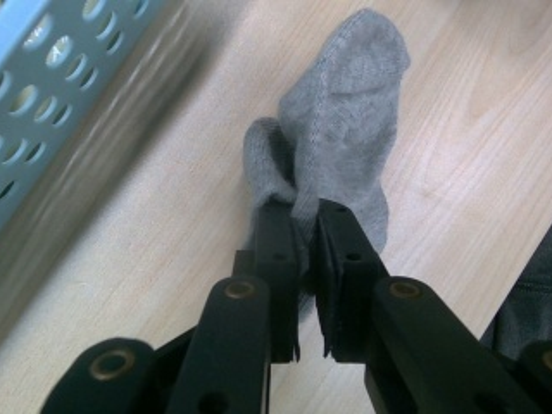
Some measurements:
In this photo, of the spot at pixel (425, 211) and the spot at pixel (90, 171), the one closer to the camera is the spot at pixel (90, 171).
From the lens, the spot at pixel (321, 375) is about 7 inches away.
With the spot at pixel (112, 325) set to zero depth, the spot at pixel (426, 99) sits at 1 inch.
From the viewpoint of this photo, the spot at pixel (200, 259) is 6 inches away.
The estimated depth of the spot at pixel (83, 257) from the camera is 6 inches.
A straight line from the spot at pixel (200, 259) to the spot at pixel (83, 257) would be 2 inches long.
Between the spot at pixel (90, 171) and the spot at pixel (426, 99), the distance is 6 inches.
